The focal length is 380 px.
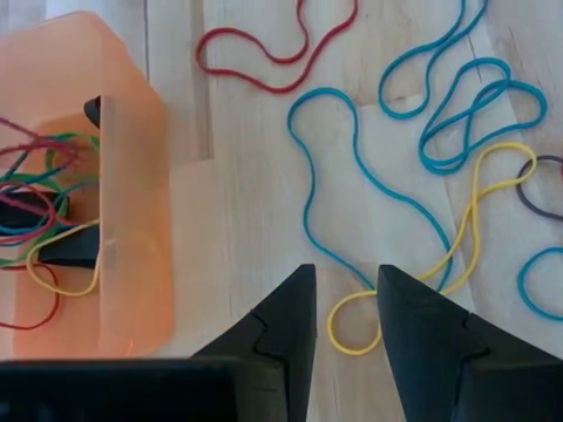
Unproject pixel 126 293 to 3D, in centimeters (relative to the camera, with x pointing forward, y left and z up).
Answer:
(18.1, 7.1, -3.8)

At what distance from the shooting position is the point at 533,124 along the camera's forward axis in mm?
195

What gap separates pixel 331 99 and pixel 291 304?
0.179 meters

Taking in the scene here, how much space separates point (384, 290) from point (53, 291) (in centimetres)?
22.7

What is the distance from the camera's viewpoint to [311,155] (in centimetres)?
22.6

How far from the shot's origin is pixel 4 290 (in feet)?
0.837

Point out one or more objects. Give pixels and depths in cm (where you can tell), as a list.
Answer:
- yellow band (468, 223)
- bin (121, 235): 18.4 cm

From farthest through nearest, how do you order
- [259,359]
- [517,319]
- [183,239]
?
[183,239], [517,319], [259,359]

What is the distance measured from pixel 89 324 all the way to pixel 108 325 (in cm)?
8.5

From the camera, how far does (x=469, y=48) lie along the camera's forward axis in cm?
21.6

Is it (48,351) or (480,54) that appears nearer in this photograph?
(480,54)

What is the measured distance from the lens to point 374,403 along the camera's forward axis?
0.184m

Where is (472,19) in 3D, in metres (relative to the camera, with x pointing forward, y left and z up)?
(0.221, -0.115, 0.116)

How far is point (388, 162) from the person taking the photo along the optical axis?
0.212m

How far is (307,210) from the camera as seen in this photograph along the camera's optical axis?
0.715 feet

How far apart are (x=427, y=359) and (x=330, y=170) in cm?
16.0

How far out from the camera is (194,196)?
240 millimetres

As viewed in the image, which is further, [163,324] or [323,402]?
[163,324]
